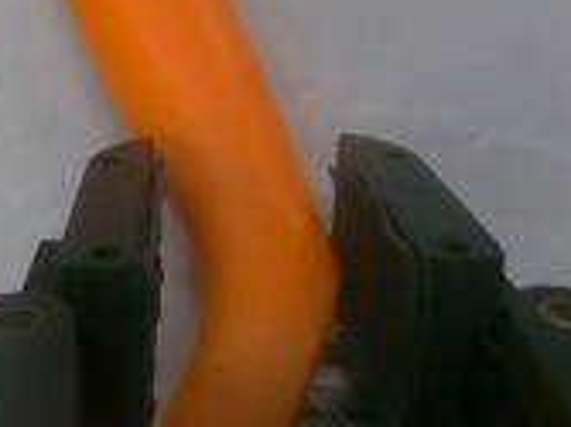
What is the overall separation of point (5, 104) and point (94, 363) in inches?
2.61

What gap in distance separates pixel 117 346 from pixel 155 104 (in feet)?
0.121

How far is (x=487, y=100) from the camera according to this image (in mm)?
127

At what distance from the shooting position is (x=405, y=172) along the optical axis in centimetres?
9.1

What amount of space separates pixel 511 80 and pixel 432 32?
0.015m

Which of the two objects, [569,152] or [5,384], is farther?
[569,152]

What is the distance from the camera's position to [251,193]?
0.094 metres

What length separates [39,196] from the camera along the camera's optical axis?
0.118 meters

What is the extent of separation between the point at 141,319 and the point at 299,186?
3.1 centimetres

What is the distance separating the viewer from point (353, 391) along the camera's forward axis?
0.305 ft

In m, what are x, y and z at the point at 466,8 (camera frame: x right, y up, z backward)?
(0.031, 0.036, -0.132)

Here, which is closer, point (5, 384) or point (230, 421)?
point (5, 384)

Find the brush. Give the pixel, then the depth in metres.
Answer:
(193, 134), 0.095 metres

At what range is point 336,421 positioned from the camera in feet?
0.302

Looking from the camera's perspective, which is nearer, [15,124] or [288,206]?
[288,206]

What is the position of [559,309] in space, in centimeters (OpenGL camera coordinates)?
(2.5, -0.9, -7.3)

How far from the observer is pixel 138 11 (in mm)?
98

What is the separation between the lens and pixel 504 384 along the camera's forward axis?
7.1cm
